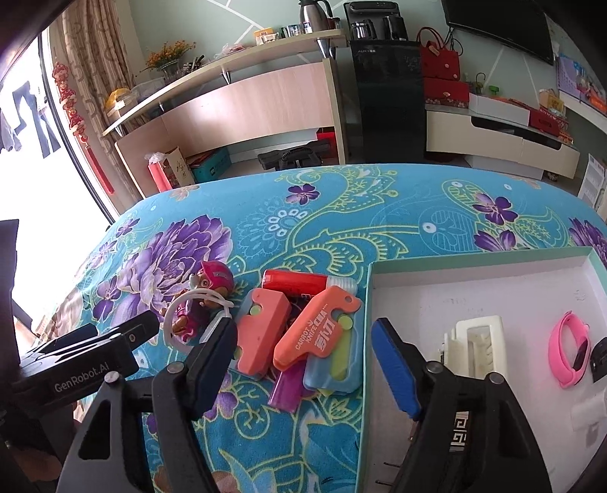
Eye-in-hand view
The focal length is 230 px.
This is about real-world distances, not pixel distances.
- the point at (295, 110) → the point at (198, 318) length: 51.3 inches.
- the point at (362, 232) → the point at (369, 279) length: 3.2 inches.
- the point at (238, 428) → the point at (450, 420) length: 5.4 inches.
- farther from viewpoint the point at (238, 428) vs the point at (198, 318): The point at (198, 318).
- camera depth of the point at (295, 110): 44.2 inches.
- the point at (450, 420) distance from lens: 1.8 inches.
- the point at (362, 232) distance from viewpoint: 8.8 inches.
- sensor-to-point at (369, 279) distance: 6.1 inches.
